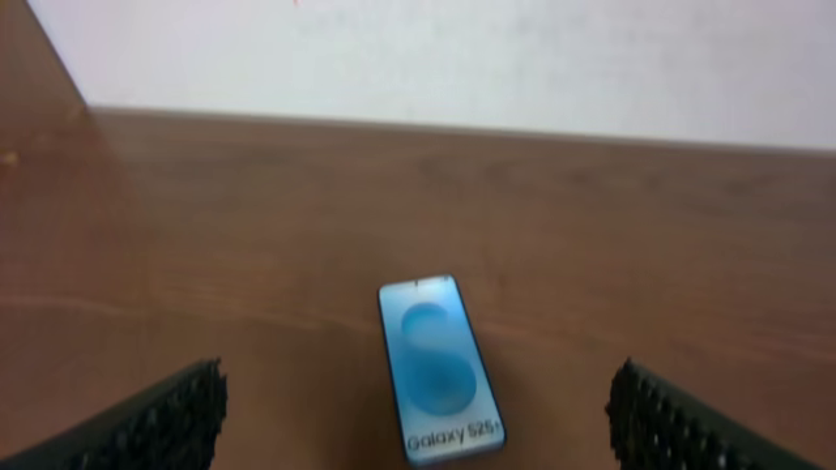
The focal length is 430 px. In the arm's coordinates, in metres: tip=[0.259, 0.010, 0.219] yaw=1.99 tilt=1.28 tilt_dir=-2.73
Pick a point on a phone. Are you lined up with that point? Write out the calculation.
Phone: at (446, 404)
Where the gripper would land if it went straight down: below the image
Offset right in the image ≈ 0.027 m
Offset up in the image ≈ 0.101 m
Image right, in the arm's axes = (cos(yaw), sin(yaw)) = (cos(1.99), sin(1.99)) = (-0.407, 0.913)
Image up, in the arm's axes = (-sin(yaw), cos(yaw)) = (-0.913, -0.407)
Move = offset right · image right + offset up · image up = 0.027 · (-0.407, 0.913) + 0.101 · (-0.913, -0.407) = (-0.103, -0.016) m
Goal = tip + move = (0.259, 0.010) + (-0.103, -0.016) = (0.156, -0.006) m
Distance to move = √((-0.103)² + (-0.016)²) = 0.104 m
Lined up (within 0.02 m)? 0.104 ≥ 0.02, so no
